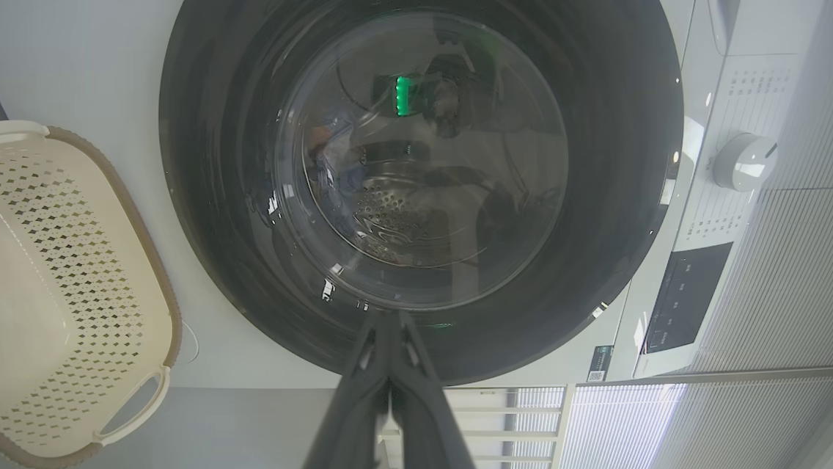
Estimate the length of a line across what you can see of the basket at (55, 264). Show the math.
True size ≈ 31.0 cm
Opposite edges: (55, 128), (55, 468)
Apparent size = 468 - 128 = 340 px
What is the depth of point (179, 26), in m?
0.283
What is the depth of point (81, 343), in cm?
43.9
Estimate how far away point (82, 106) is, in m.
0.356
